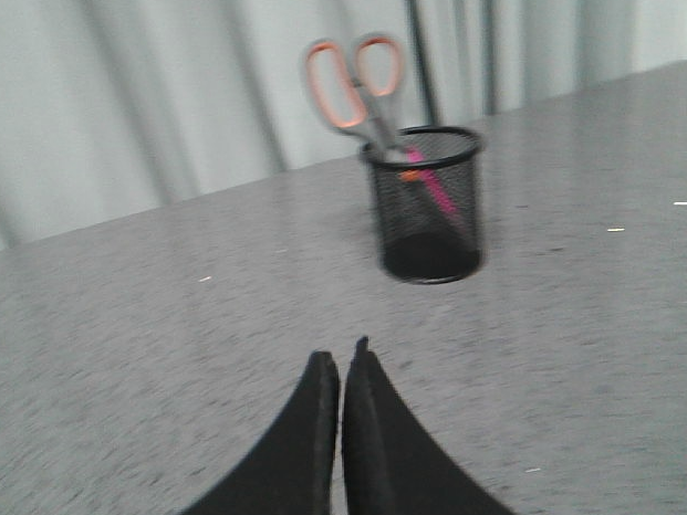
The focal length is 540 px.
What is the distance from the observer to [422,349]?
0.338m

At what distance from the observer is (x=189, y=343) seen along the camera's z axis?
0.377m

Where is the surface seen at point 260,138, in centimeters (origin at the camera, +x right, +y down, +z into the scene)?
(-9.9, -14.2, 64.4)

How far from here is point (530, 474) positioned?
25.2 cm

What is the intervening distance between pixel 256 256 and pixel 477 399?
247 millimetres

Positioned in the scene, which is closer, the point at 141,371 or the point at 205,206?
the point at 141,371

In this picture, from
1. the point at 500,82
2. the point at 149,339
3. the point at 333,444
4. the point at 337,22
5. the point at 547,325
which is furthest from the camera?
the point at 500,82

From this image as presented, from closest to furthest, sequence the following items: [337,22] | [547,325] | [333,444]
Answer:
1. [333,444]
2. [547,325]
3. [337,22]

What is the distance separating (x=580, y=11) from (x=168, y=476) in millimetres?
827

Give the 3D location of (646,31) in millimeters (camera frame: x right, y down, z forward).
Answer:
(491, -367, 880)

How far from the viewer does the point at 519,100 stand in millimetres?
800

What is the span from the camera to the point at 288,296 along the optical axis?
0.412 m

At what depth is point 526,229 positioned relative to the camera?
456 mm

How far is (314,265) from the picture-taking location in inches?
17.72

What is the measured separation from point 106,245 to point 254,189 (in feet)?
0.559

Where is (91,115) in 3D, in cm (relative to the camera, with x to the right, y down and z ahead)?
(-24.8, -14.0, 53.6)

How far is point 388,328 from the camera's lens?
0.361 m

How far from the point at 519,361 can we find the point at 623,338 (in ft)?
0.210

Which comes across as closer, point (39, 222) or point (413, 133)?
point (413, 133)

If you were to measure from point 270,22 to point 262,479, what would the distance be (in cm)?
60.3

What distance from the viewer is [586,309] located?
1.153 feet

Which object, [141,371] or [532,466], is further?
[141,371]

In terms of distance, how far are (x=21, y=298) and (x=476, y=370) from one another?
14.96 inches
